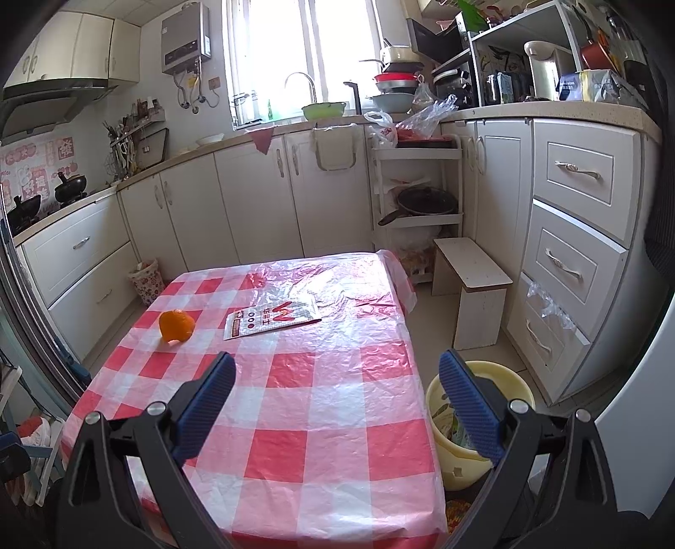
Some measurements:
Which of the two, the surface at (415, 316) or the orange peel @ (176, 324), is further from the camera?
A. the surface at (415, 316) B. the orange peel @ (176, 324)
A
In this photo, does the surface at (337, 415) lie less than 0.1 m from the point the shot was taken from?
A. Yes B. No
B
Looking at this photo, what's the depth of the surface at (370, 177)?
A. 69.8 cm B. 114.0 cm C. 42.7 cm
B
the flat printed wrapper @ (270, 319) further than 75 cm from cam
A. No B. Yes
A
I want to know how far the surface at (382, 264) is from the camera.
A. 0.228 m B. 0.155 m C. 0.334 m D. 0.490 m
D
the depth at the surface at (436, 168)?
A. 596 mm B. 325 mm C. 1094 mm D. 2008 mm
C
